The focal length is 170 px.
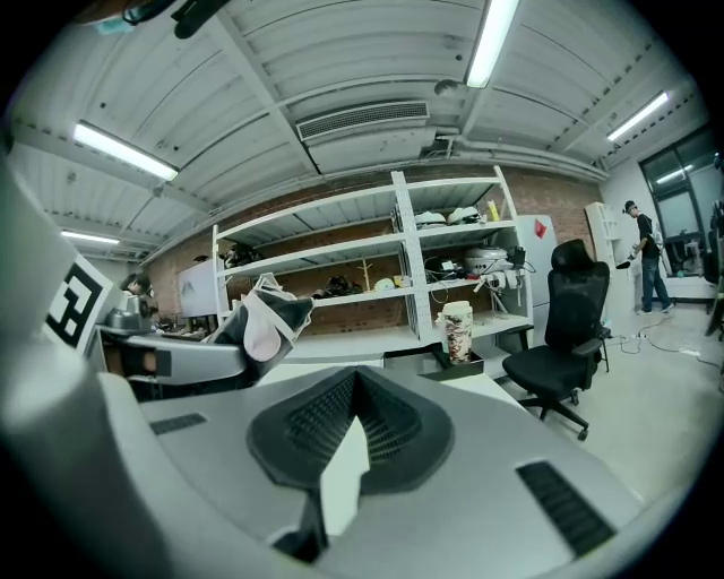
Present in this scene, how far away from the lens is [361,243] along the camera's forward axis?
1.285m

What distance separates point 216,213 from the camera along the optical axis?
2.268 m

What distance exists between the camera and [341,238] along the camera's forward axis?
1993mm

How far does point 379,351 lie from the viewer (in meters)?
1.246

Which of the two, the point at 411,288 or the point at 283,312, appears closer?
the point at 283,312

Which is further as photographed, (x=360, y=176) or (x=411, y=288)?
(x=360, y=176)

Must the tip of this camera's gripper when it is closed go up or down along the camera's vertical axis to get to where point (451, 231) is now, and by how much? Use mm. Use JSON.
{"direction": "up", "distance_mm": 476}

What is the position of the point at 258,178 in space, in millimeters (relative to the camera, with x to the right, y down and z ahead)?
(-1519, -1591, 2069)

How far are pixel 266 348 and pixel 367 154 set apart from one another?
2.163 meters

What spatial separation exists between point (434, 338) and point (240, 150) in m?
2.941

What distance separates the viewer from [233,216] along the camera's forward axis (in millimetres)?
2295

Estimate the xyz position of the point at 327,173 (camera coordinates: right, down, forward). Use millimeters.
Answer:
(-416, -1396, 1894)

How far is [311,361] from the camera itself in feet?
4.184

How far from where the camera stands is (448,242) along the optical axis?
1.704m

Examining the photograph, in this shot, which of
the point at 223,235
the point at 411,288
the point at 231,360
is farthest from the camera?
the point at 223,235

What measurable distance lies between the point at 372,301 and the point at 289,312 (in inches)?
71.06

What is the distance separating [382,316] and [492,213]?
1.526m

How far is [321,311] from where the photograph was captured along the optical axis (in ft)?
6.579

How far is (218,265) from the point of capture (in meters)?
1.463

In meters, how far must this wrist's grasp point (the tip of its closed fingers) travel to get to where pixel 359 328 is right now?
1.895

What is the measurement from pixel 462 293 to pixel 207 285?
10.195 ft

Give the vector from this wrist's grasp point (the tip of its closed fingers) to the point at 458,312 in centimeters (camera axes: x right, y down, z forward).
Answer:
(29.0, 2.7, 34.3)

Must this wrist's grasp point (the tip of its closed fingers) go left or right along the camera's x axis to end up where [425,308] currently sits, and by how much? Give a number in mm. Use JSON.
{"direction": "right", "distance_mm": 494}

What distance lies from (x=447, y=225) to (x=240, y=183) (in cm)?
291.2

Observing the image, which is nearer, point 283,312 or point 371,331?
point 283,312

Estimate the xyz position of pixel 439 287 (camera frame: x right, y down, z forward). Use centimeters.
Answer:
(59.8, 2.1, 122.8)

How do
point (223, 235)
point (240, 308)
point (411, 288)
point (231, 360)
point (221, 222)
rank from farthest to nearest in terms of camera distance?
1. point (221, 222)
2. point (223, 235)
3. point (411, 288)
4. point (240, 308)
5. point (231, 360)
